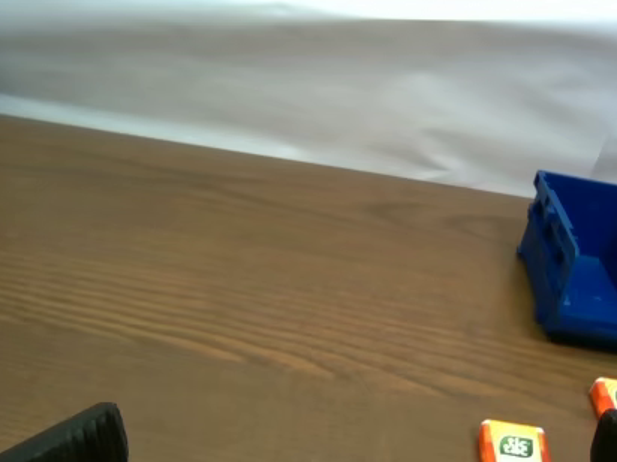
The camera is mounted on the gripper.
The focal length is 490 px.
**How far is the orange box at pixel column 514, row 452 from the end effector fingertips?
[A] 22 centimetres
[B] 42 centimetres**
A

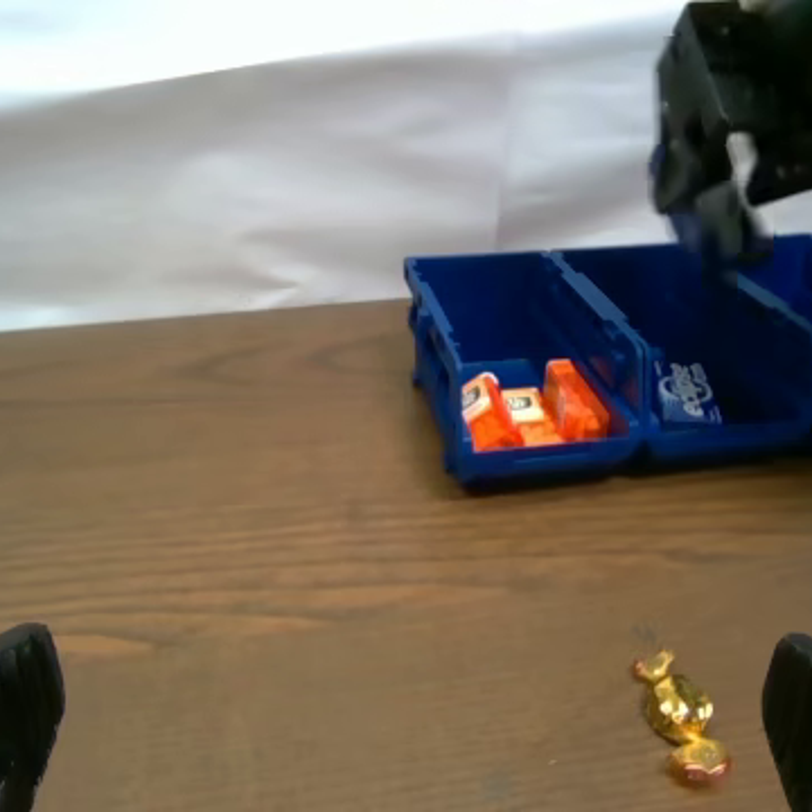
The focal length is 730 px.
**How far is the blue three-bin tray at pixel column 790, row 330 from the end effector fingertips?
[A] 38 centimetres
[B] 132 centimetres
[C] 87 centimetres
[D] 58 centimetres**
A

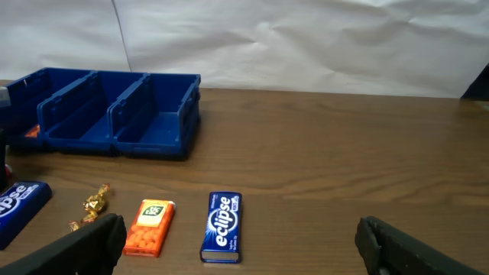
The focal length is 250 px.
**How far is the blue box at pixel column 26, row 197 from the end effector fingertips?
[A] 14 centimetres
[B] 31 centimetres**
B

